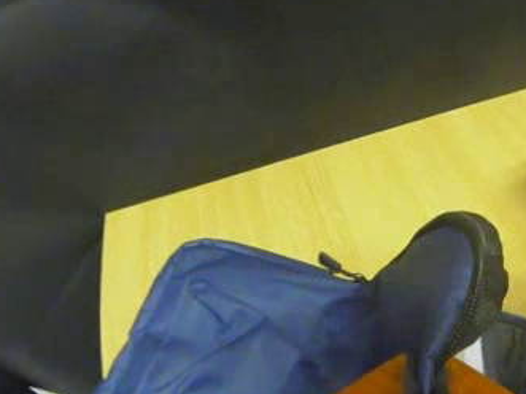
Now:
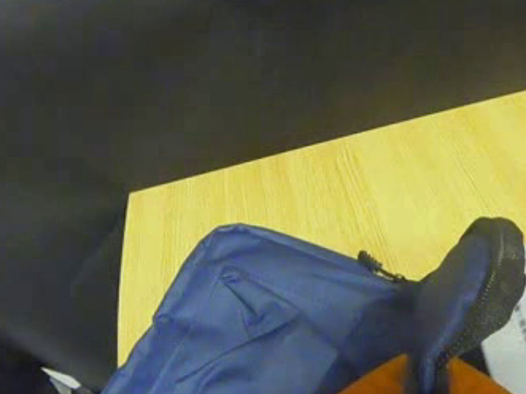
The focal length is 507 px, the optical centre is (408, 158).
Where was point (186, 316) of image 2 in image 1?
[160, 329]
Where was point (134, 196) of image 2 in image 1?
[110, 216]
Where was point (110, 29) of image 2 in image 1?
[80, 52]
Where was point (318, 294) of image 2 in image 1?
[282, 299]
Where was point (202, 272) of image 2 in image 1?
[173, 286]
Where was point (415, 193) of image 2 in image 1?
[384, 203]
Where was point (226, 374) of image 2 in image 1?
[199, 381]
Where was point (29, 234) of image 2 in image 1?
[10, 255]
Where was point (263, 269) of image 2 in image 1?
[228, 279]
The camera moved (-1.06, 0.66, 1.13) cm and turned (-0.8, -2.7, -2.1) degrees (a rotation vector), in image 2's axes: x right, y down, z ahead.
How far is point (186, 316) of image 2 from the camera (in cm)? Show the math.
In image 1: (160, 329)
Lens distortion: too large to triangulate
Depth by eye ≈ 35.1 cm
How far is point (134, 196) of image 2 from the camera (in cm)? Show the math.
In image 1: (110, 216)
Lens distortion: too large to triangulate
Depth by eye ≈ 60.9 cm
